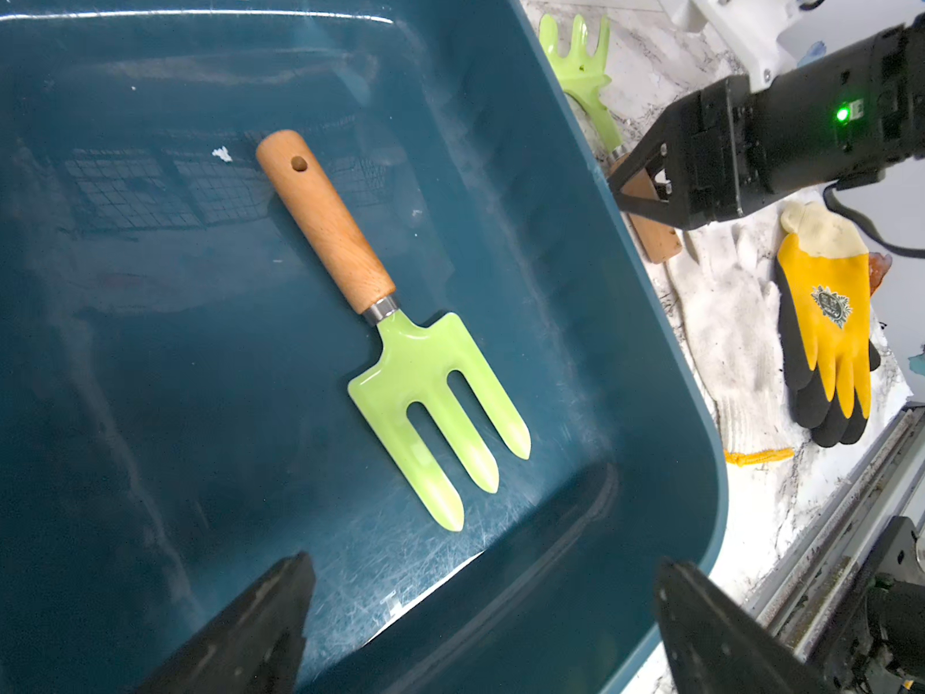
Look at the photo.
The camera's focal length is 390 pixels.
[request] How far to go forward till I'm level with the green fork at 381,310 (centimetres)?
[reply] Approximately 12.0cm
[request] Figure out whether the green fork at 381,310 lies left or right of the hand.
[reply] Left
